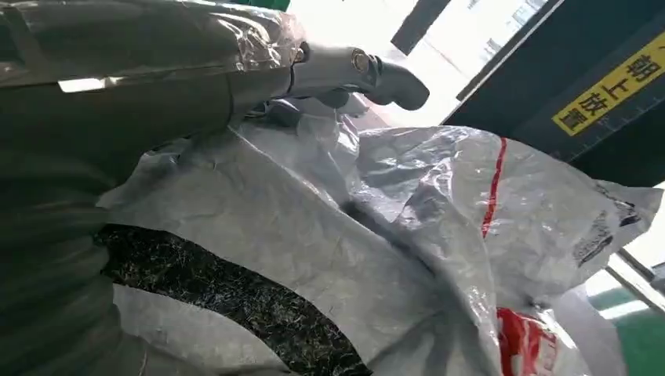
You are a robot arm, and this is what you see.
Measured from the camera, the closer of point [612, 34] and point [496, 103] is point [612, 34].
The camera depth at point [614, 128] is 0.267 m.
Point [605, 71] is at a depth of 0.253 m.
